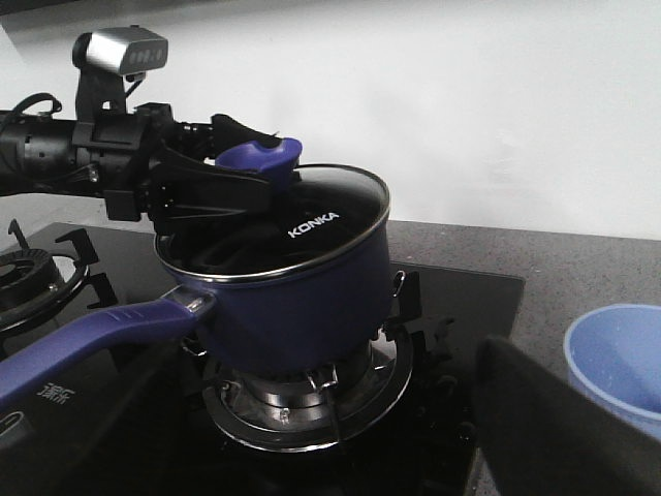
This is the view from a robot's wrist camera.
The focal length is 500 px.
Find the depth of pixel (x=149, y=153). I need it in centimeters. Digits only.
30.9
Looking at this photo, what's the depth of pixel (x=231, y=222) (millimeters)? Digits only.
321
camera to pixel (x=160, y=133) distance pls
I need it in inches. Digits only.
13.4
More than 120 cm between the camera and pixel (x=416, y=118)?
no
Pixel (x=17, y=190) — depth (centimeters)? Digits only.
33.8
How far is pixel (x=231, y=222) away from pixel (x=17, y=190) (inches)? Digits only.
5.8
